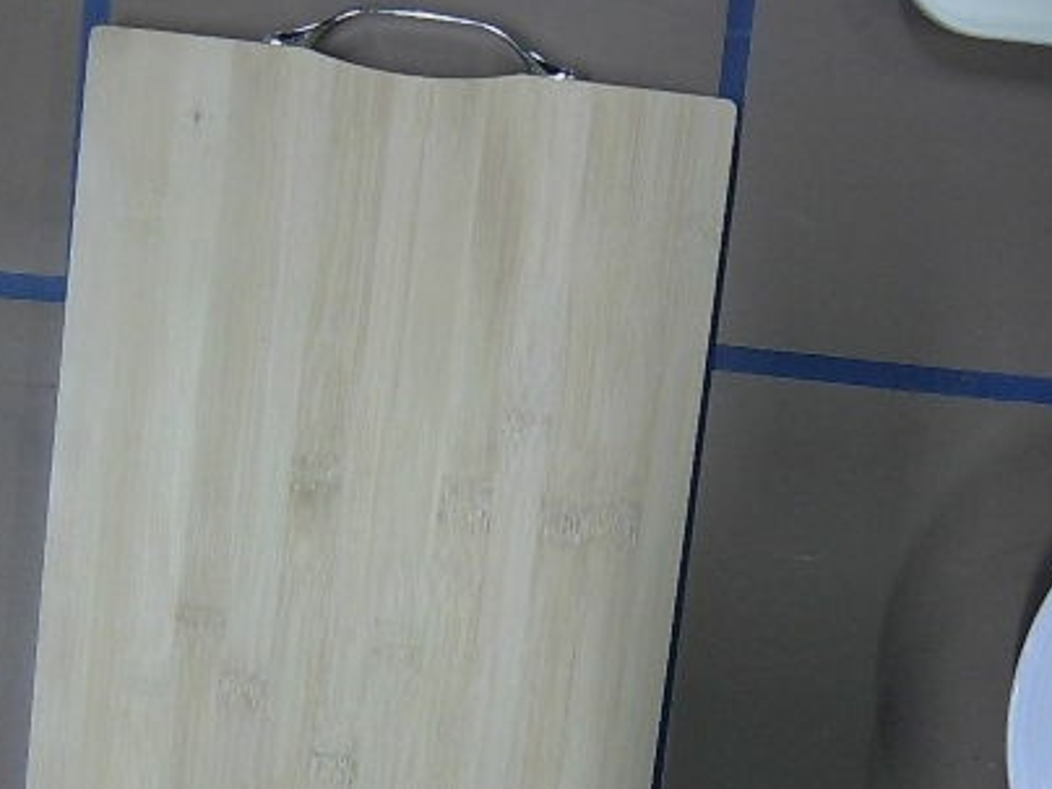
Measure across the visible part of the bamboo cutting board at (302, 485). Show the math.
Real size ≈ 24.2 cm
Edges: (55, 456), (681, 530)
Size in pixels = sqrt((681 - 55)^2 + (530 - 456)^2) = 630 px
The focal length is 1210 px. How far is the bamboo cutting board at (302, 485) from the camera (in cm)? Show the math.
Depth = focal length * real size / size in pixels = 1210 * 24.2 / 630 = 46.5 cm
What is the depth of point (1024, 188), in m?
0.458
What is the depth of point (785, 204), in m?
0.461
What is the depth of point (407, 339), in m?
0.455
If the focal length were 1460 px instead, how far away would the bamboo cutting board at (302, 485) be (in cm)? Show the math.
Depth = focal length * real size / size in pixels = 1460 * 24.2 / 630 = 56.1 cm
